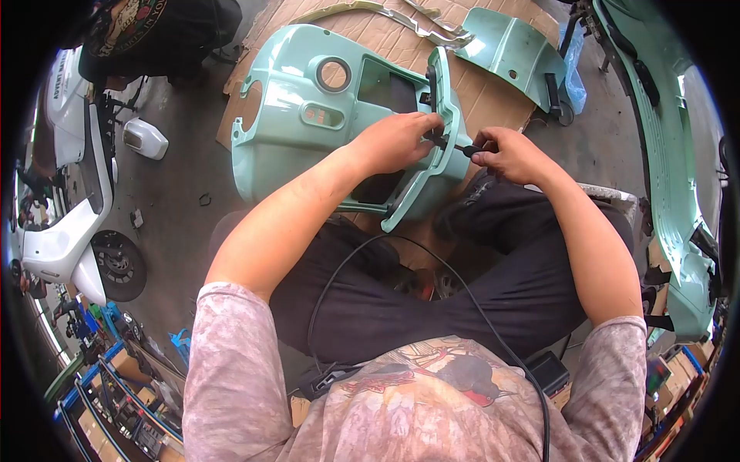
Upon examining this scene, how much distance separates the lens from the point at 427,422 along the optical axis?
16.8 cm

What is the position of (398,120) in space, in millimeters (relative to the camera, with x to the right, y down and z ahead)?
(34, -158, 293)

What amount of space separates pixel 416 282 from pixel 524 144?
51.0cm

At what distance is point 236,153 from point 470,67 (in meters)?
0.642

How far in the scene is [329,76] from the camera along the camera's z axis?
1.943 feet

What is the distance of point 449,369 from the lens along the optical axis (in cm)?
26.4

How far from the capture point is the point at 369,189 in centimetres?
59.4

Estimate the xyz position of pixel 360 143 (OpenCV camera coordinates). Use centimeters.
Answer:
(-1.8, -12.5, 29.6)

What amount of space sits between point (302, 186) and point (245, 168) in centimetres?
16.9

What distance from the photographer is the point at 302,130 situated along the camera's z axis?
34.6cm

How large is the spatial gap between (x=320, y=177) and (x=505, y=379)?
322mm

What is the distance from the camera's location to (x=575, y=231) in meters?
0.213

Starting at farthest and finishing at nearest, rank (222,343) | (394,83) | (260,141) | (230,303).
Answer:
1. (394,83)
2. (260,141)
3. (230,303)
4. (222,343)

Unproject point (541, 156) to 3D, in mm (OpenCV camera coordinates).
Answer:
(223, -109, 246)

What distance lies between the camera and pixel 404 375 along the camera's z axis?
0.245 meters

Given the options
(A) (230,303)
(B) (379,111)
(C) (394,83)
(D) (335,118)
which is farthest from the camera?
(C) (394,83)

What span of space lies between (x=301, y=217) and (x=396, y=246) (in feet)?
1.551

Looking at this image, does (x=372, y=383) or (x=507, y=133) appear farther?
(x=507, y=133)

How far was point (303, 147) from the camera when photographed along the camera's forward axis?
1.227 feet

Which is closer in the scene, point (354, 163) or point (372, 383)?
point (372, 383)

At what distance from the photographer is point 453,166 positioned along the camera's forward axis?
546 millimetres

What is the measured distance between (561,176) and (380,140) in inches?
9.58

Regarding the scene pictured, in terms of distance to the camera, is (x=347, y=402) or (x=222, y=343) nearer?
(x=222, y=343)
